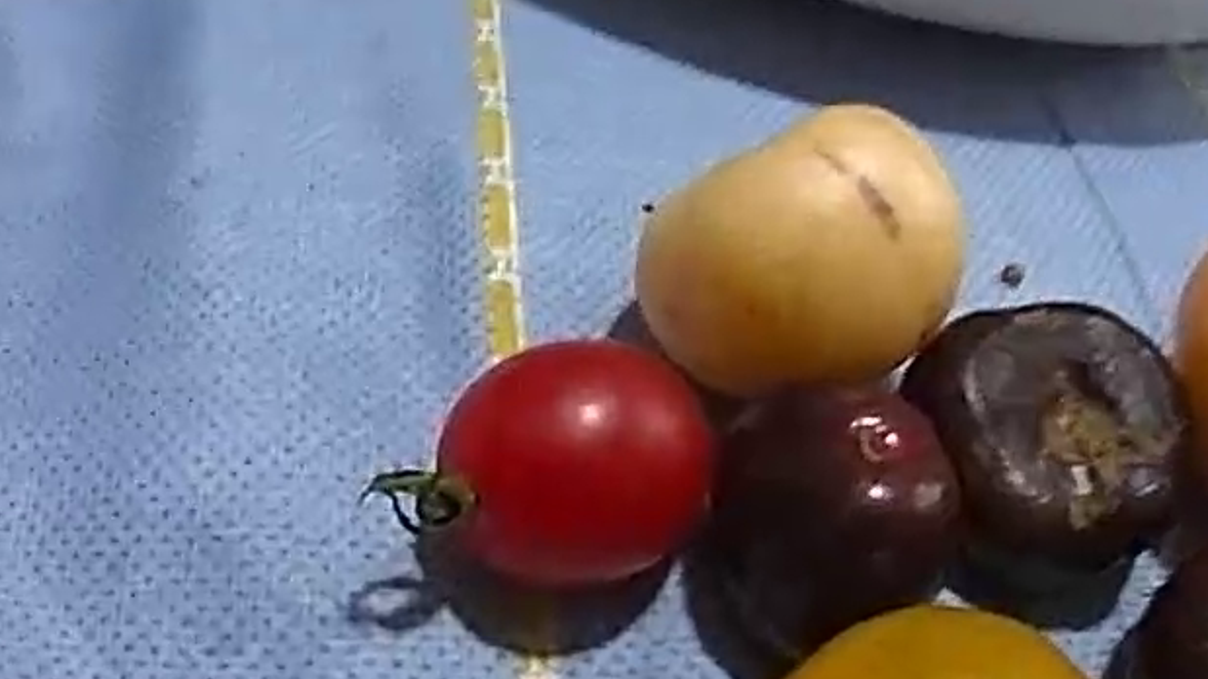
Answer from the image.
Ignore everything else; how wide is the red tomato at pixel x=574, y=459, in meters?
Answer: 0.030 m
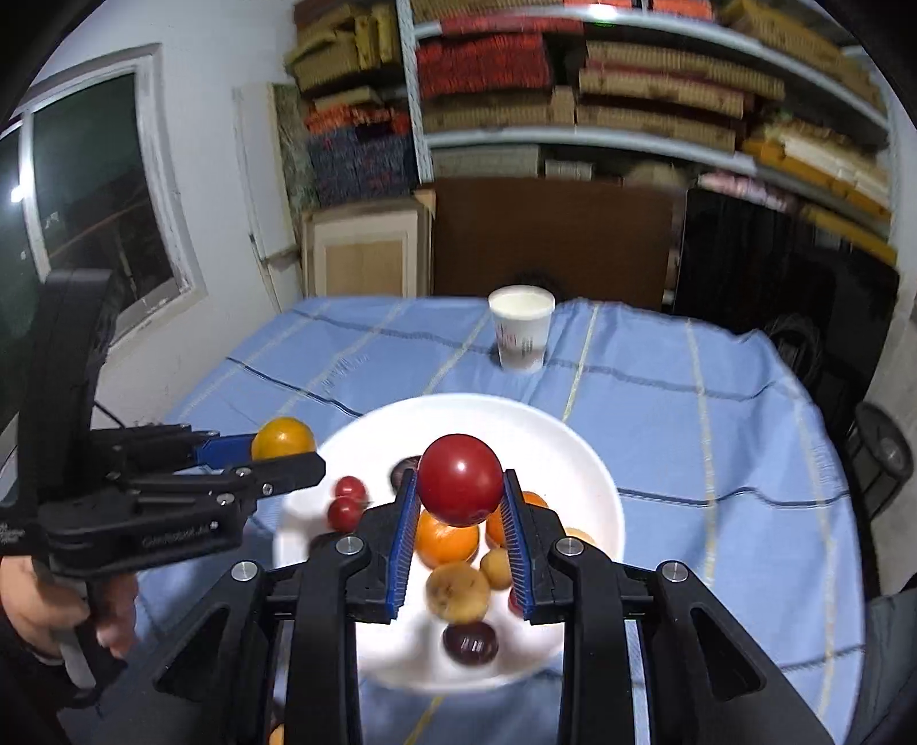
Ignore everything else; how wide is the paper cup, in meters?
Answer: 0.060 m
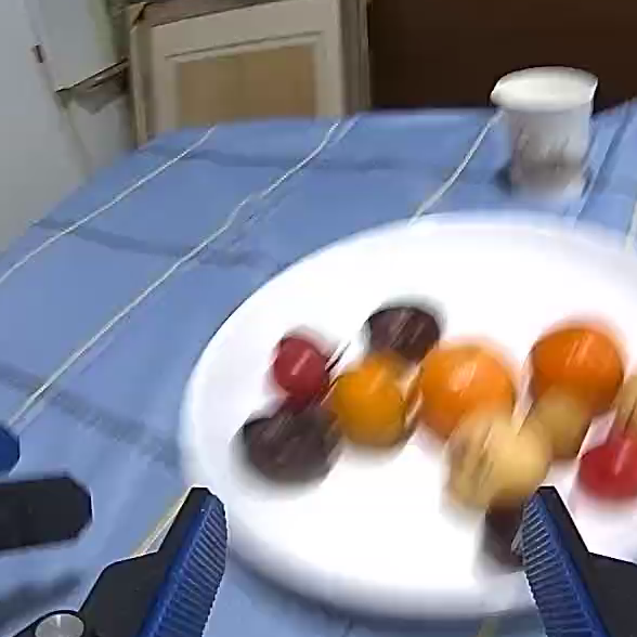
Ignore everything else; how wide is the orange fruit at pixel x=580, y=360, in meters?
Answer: 0.042 m
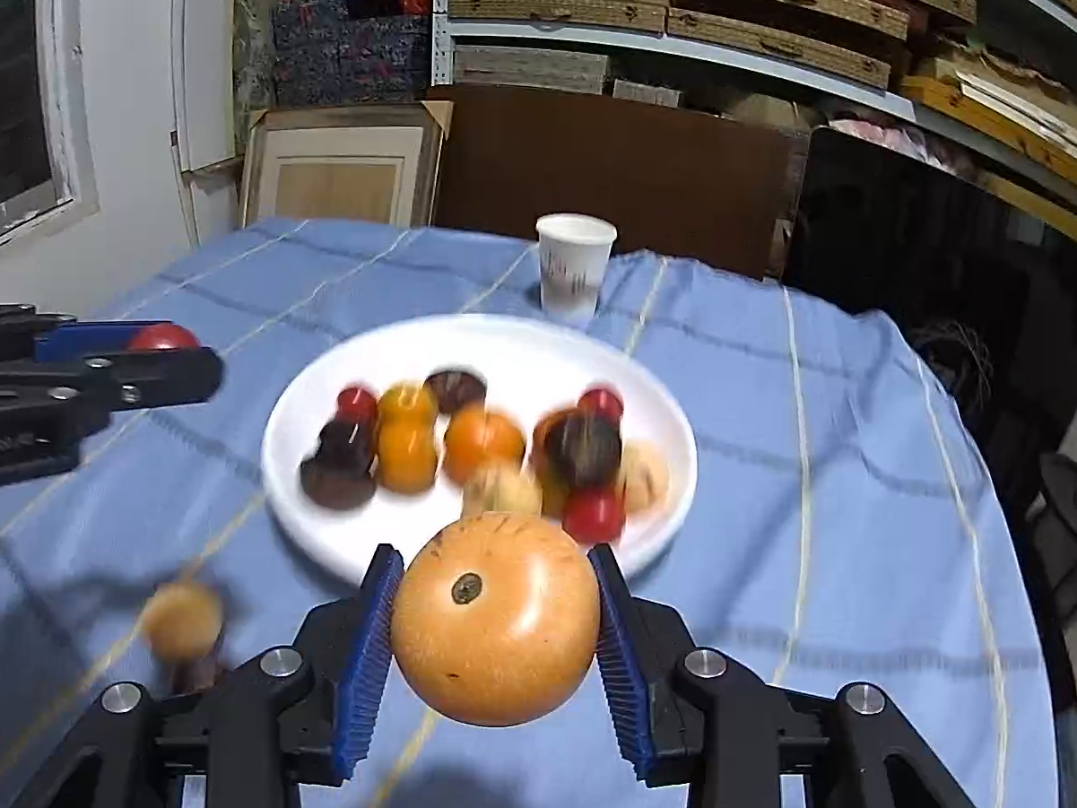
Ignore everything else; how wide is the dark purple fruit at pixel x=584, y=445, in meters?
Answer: 0.040 m
